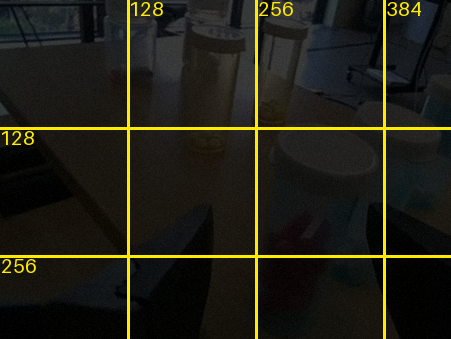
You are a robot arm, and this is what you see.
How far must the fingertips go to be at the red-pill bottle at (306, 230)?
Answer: 12 millimetres
